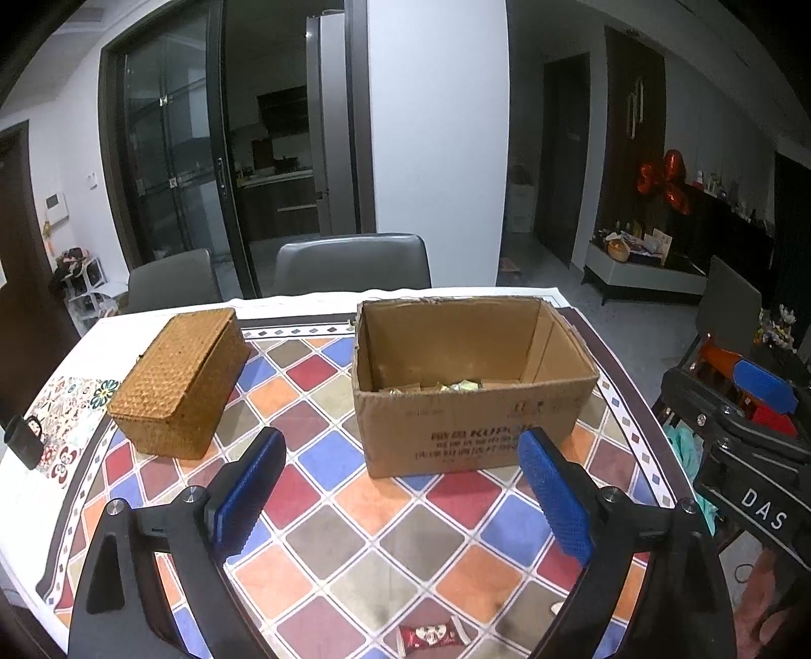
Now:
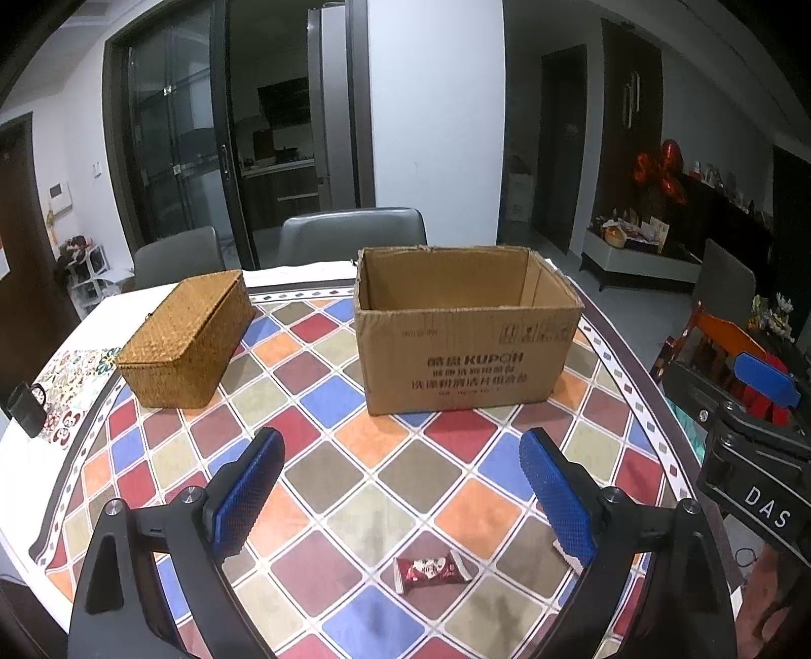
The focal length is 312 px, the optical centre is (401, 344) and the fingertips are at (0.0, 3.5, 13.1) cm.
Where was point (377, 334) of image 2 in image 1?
[378, 414]
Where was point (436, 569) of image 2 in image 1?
[437, 636]
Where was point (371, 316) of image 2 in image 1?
[371, 398]
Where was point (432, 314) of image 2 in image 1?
[438, 396]
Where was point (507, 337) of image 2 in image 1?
[517, 412]
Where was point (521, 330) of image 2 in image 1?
[532, 405]
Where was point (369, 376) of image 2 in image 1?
[370, 448]
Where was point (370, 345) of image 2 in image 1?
[371, 422]
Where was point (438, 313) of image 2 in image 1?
[445, 395]
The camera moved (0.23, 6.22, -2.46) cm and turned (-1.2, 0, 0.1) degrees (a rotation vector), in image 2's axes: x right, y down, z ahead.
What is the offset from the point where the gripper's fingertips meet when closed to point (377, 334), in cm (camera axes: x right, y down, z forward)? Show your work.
In image 1: (378, 414)
Lens distortion: small
Corrected for the turn = (378, 414) rotated by (1.2, 0, -0.1) degrees = (378, 407)
Disparity in y = 407 - 334 = 73 px
Pixels from centre = 407 - 344 = 63 px
Depth = (focal length * move down - pixels from centre * move ahead) / disparity = (312 * 6.22 - 63 * (-2.46)) / 73 = (1940.64 - (-154.98)) / 73 = 2095.62 / 73 = 28.7 cm
Right of the camera = (x - centre x) * depth / focal length = (377 - 401) * 28.7 / 312 = -2.2 cm
Down from the camera = (y - centre y) * depth / focal length = (334 - 344) * 28.7 / 312 = -0.9 cm
From the fingertips = (right, down, depth) - fingertips = (-2.2, -0.9, 28.7) - (0.0, 3.5, 13.1) = (-2.2, -4.4, 15.6) cm
Between the fingers? no
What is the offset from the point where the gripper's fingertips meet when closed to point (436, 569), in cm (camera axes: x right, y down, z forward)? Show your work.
In image 1: (437, 636)
Lens distortion: too large to triangulate
Estimated depth ~ 21.0 cm
Right of the camera ~ 2.9 cm
Down from the camera ~ 18.7 cm
From the fingertips = (right, down, depth) - fingertips = (2.9, 18.7, 21.0) - (0.0, 3.5, 13.1) = (2.9, 15.2, 7.9) cm
Between the fingers? no
